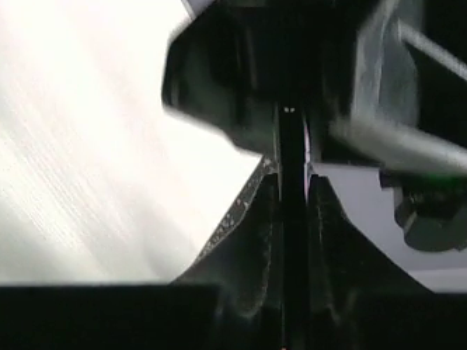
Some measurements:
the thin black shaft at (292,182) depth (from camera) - 4.8 inches.
